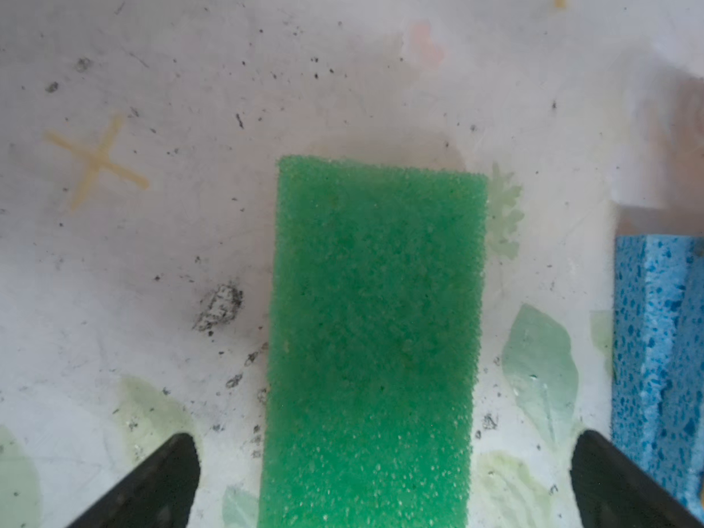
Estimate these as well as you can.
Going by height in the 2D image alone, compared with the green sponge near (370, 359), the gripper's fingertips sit lower.
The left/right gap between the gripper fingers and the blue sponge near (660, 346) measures 10 cm right.
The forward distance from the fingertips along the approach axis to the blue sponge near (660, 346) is 5 cm.
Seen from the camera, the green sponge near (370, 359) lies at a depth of 11 cm.
